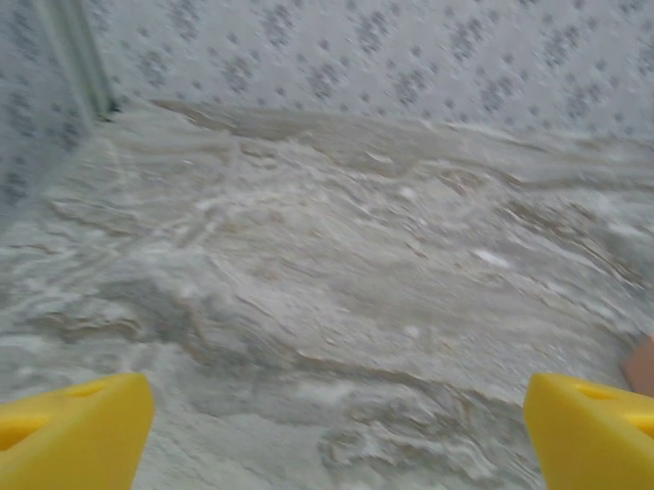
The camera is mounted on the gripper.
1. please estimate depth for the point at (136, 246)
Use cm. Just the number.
35.1
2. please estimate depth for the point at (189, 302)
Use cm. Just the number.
31.1
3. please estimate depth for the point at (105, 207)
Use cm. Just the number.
38.5
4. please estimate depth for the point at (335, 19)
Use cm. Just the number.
48.4
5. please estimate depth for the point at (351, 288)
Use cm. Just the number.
32.8
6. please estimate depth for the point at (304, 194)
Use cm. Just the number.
41.3
